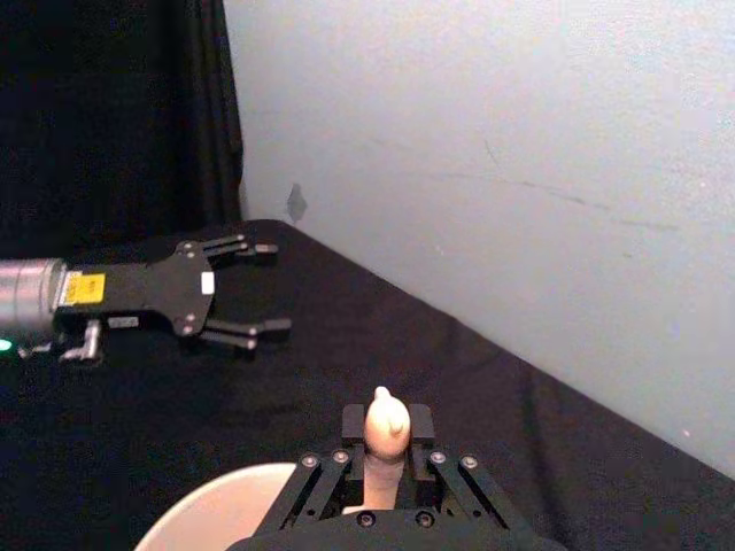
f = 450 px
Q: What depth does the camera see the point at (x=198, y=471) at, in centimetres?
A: 33.2cm
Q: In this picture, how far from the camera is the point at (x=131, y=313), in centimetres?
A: 29.7cm
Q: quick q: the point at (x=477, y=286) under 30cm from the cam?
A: no
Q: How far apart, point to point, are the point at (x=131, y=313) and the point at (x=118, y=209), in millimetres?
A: 663mm
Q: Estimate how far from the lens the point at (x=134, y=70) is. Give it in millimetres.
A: 787mm
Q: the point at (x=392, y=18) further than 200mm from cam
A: yes
